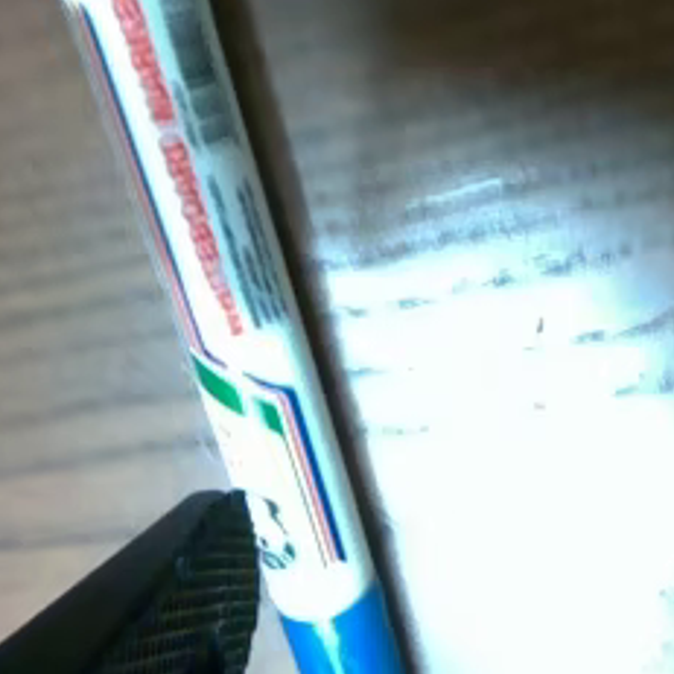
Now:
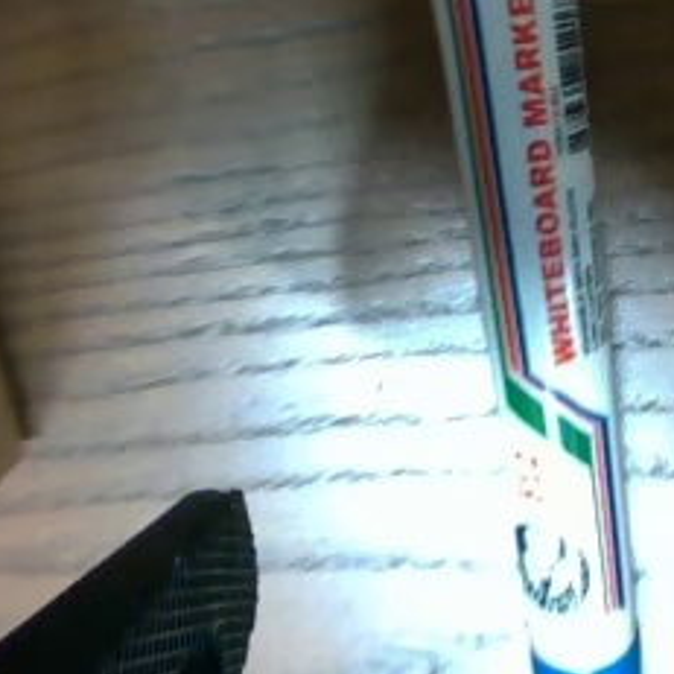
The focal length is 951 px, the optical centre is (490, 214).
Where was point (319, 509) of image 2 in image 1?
[84, 488]
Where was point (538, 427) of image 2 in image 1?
[231, 403]
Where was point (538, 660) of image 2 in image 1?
[280, 613]
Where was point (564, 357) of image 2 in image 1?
[241, 338]
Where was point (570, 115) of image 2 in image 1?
[199, 107]
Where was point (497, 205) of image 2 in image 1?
[146, 198]
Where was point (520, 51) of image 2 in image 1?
[134, 52]
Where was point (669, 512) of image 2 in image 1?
[401, 469]
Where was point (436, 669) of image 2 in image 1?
hidden
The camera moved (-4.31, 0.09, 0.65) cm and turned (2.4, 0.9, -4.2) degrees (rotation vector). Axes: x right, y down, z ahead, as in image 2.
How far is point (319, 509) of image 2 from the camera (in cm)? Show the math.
Same point in image 1: (84, 488)
Lens distortion: small
Corrected for the turn = (84, 488) rotated by (-2.4, -0.9, 4.2) degrees = (40, 502)
Disparity in x = 40 - 319 = -279 px
Pixels from centre = 40 - 490 = -450 px
Depth = (focal length × move right - pixels from centre × move ahead) / disparity = (951 × (-4.31) - (-450) × 0.65) / (-279) = (-4098.81 - (-292.5)) / (-279) = -3806.31 / (-279) = 13.6 cm
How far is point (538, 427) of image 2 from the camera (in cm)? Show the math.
Same point in image 1: (231, 403)
Lens distortion: small
Corrected for the turn = (231, 403) rotated by (-2.4, -0.9, 4.2) degrees = (198, 425)
Disparity in x = 198 - 538 = -340 px
Pixels from centre = 198 - 490 = -292 px
Depth = (focal length × move right - pixels from centre × move ahead) / disparity = (951 × (-4.31) - (-292) × 0.65) / (-340) = (-4098.81 - (-189.8)) / (-340) = -3909.01 / (-340) = 11.5 cm
